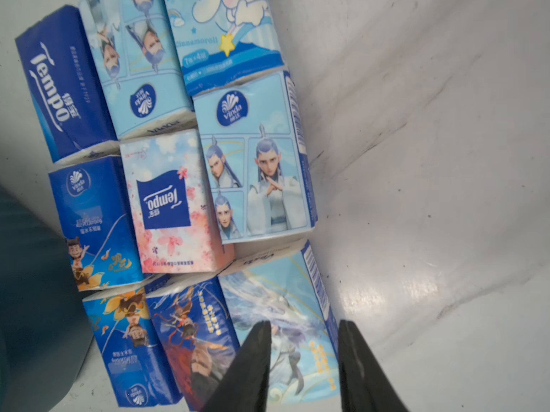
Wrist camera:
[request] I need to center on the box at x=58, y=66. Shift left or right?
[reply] left
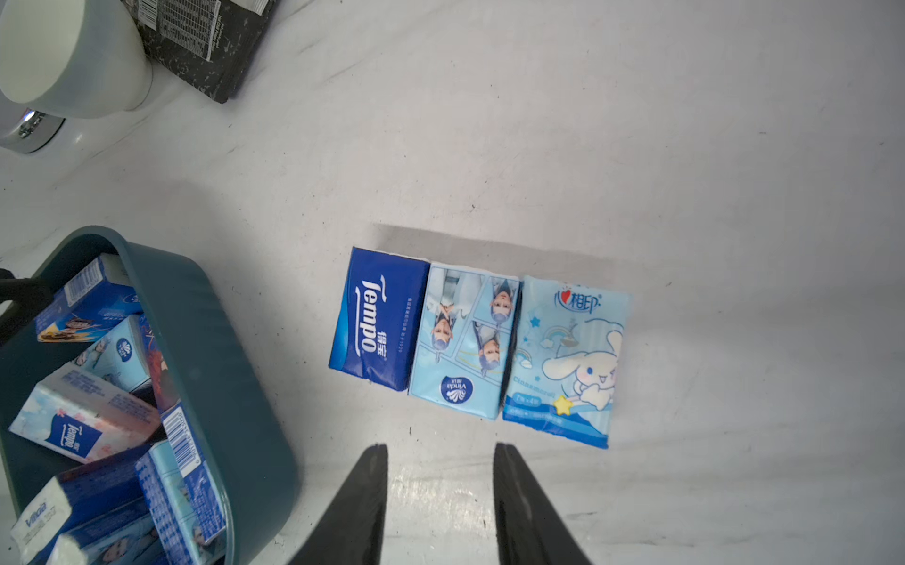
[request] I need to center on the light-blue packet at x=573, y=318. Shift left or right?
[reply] right
